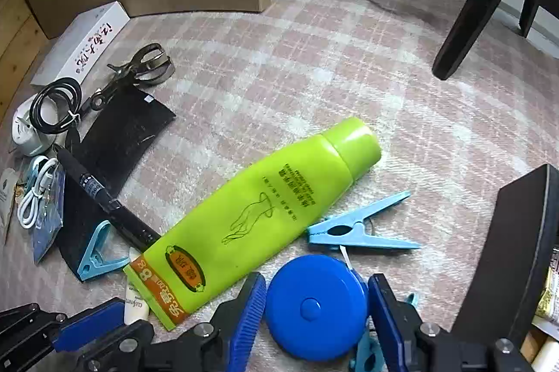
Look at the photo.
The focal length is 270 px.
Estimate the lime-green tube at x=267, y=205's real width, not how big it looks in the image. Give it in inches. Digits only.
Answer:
1.6
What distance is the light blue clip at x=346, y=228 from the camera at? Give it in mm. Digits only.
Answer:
126
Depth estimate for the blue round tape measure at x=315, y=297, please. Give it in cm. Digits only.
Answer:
10.8
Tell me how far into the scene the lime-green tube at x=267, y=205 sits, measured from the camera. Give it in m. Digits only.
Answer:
0.124
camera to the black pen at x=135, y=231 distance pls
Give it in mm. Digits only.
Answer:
127
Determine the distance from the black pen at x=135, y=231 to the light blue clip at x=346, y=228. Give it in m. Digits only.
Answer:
0.118
